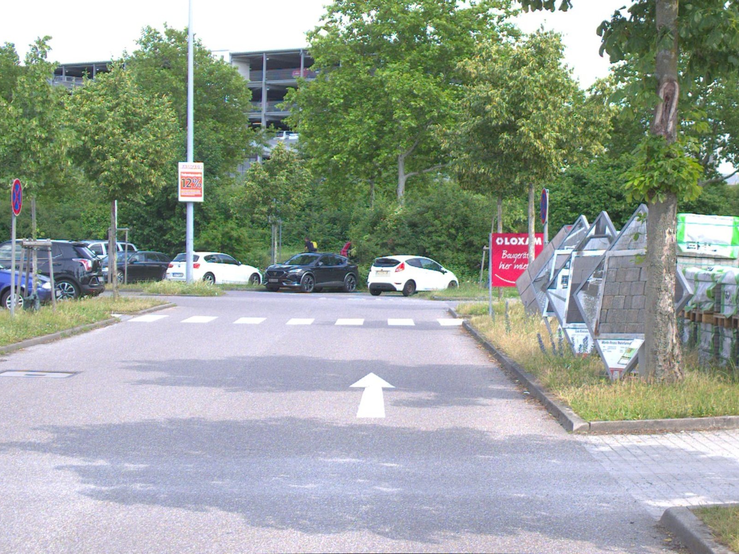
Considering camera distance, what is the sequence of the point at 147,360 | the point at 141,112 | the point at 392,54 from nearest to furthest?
1. the point at 147,360
2. the point at 141,112
3. the point at 392,54

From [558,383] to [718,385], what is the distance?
2.14m

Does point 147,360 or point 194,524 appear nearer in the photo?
point 194,524

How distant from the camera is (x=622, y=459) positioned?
11.3 m

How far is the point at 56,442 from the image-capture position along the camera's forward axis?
12.0 m

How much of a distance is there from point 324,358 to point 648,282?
619 cm

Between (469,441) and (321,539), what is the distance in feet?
13.7

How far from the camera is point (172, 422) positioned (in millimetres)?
13394

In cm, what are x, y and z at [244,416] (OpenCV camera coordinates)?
(-109, 121, 1380)

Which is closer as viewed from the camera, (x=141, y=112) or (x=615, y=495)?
(x=615, y=495)

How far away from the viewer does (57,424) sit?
13079 millimetres

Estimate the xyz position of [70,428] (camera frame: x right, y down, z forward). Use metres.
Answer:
(-2.43, 1.22, 12.87)

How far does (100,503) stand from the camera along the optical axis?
9323mm

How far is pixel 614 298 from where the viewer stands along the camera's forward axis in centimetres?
1616

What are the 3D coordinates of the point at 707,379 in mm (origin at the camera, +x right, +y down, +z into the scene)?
(3074, 926, 14363)

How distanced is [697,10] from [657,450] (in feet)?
15.3

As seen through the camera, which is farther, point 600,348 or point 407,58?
point 407,58

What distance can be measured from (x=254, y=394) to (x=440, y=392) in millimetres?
1950

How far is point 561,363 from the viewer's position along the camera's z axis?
57.0 ft

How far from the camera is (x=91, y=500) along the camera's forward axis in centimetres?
945

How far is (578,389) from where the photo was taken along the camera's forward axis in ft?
49.2

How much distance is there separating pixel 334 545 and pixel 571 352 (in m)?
9.69

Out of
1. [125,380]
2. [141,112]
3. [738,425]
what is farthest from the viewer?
[141,112]
